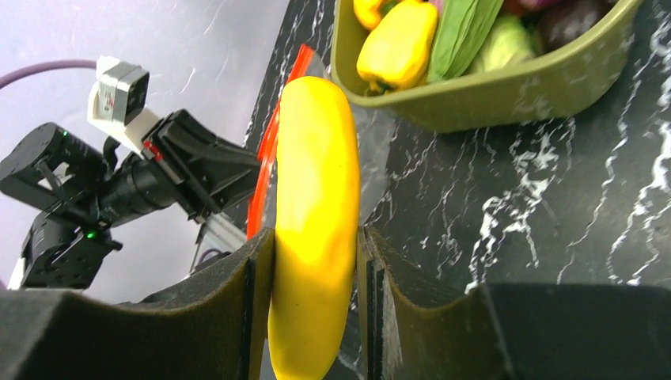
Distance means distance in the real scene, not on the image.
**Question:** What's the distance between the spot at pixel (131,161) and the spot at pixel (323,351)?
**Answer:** 30.2cm

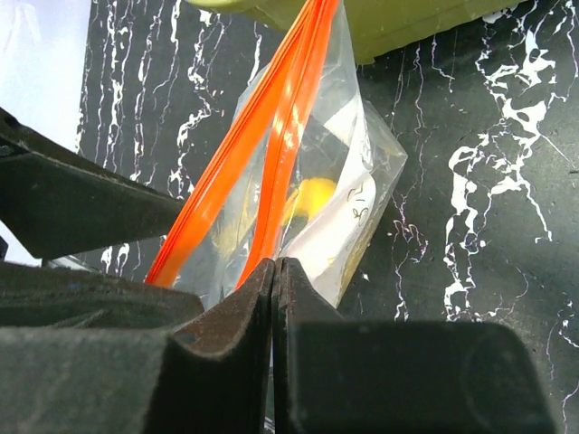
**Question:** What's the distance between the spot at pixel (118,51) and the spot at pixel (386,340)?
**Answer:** 62.8cm

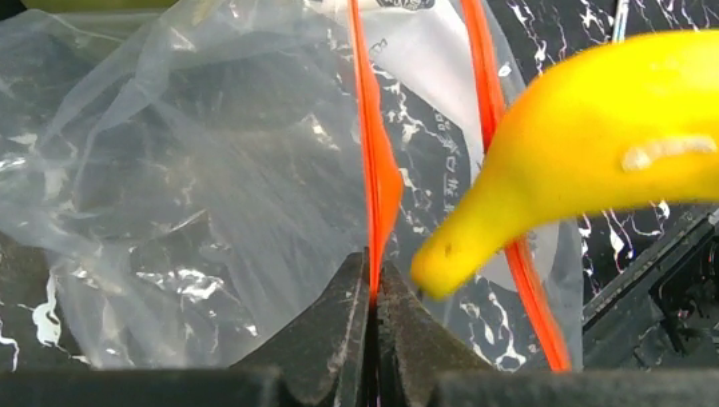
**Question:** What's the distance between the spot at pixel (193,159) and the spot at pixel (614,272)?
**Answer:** 39.2cm

